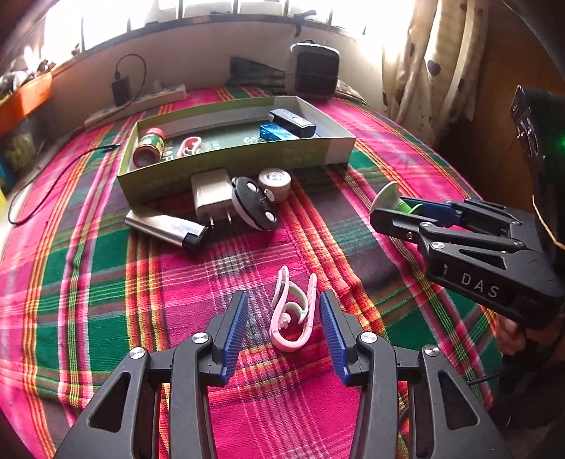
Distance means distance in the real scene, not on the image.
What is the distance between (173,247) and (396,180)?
9.66 inches

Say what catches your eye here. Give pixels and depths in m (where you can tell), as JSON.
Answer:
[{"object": "black round plug", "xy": [254, 208], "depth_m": 0.147}, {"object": "small bottle", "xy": [150, 150], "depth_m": 0.178}, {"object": "white charger", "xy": [212, 198], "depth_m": 0.152}, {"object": "green box", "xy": [230, 159], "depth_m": 0.174}, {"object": "pink clip", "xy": [293, 318]}, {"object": "spool", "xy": [387, 194], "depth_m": 0.148}]

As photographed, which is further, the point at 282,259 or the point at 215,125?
the point at 215,125

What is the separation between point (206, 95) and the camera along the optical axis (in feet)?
1.278

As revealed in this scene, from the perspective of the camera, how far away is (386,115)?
0.517 m

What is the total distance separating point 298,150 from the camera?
0.198 metres

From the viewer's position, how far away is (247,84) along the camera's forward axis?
457 mm

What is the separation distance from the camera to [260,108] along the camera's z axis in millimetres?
279

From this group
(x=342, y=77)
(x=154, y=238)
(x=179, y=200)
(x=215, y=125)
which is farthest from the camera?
(x=342, y=77)

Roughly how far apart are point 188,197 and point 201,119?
0.153 m

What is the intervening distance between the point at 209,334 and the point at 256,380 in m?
0.046

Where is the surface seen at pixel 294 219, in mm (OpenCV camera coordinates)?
(10, -17, 174)

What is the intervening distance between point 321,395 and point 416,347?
7.3cm

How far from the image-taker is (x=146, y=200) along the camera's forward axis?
0.164 meters

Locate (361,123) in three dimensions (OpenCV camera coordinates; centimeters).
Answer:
(15.0, -22.0, 34.7)

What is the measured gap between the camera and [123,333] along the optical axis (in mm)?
102

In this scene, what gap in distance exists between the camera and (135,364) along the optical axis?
55mm

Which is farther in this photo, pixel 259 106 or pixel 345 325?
pixel 259 106
